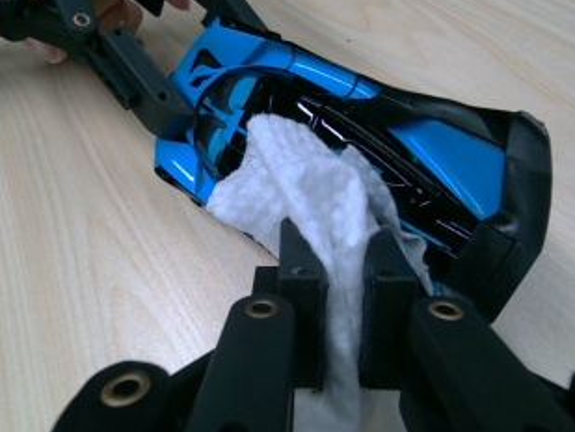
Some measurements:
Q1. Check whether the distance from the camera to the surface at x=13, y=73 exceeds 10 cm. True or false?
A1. True.

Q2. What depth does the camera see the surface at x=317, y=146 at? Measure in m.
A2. 0.112 m.

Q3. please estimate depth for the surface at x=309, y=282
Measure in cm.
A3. 7.6 cm.

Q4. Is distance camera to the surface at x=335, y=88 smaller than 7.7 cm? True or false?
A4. False.

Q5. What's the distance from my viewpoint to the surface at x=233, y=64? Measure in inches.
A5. 5.7 in.

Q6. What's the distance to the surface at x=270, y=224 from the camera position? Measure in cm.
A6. 11.4 cm.

